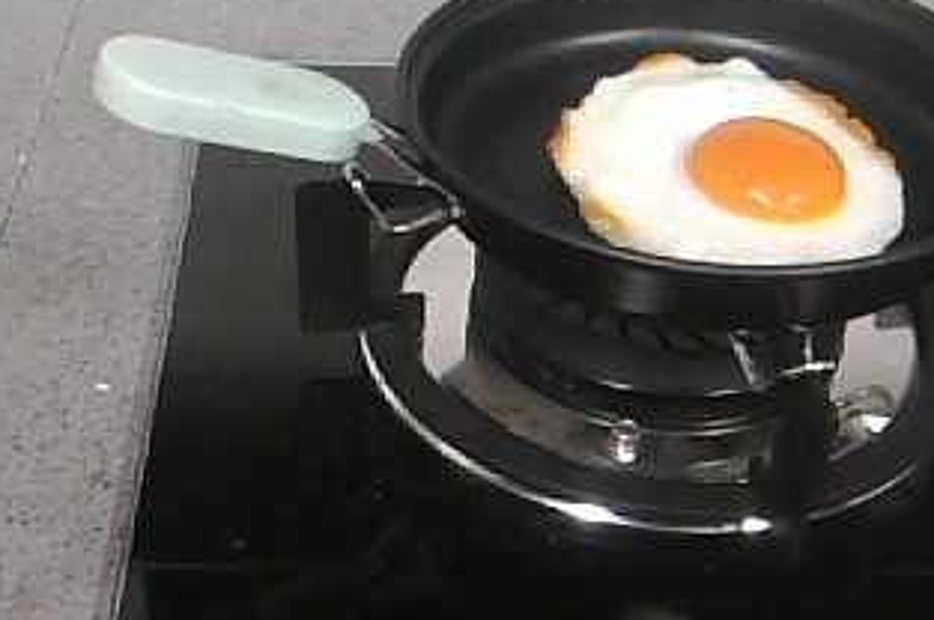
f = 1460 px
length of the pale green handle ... 2.5in
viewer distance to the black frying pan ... 17.3in
